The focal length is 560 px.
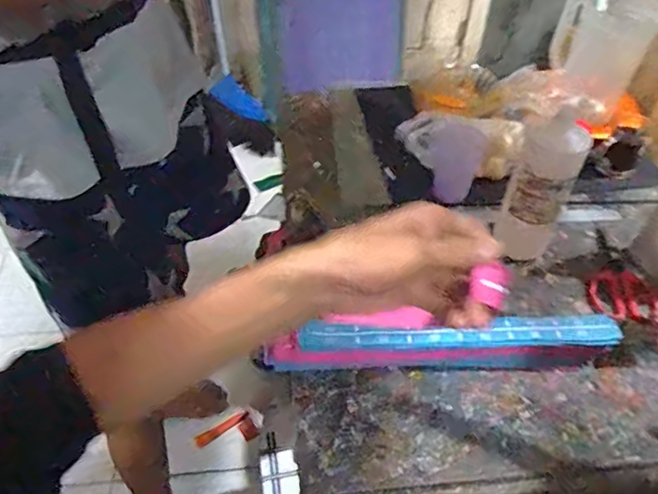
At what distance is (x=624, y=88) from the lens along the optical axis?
1.006m

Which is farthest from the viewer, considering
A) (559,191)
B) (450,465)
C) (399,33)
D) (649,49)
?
(399,33)

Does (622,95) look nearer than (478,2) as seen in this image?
Yes

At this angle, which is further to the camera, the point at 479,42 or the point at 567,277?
the point at 479,42

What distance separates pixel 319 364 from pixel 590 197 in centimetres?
58.2

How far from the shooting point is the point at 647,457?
2.097 feet

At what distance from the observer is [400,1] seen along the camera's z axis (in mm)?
1912

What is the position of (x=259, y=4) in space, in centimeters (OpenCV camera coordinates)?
(-22.7, -79.2, 184.8)

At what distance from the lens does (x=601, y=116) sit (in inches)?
40.64

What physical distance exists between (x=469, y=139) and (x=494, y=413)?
0.453 meters

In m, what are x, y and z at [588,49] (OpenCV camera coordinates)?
(0.472, -0.358, 1.007)

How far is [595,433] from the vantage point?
25.86 inches

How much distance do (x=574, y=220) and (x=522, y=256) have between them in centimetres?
13.5

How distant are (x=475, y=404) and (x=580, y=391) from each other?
139 mm

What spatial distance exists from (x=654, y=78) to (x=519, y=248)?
0.441 meters

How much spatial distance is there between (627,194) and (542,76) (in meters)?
0.257

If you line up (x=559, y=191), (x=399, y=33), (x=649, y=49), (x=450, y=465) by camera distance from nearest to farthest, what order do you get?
(x=450, y=465)
(x=559, y=191)
(x=649, y=49)
(x=399, y=33)

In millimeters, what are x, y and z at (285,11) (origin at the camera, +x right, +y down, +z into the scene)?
(-145, -781, 1872)

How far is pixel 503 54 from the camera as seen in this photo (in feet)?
7.244

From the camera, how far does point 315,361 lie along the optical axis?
674mm

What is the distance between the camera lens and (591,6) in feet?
3.203

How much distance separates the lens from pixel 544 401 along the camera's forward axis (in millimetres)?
682

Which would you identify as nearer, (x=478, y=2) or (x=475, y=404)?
(x=475, y=404)
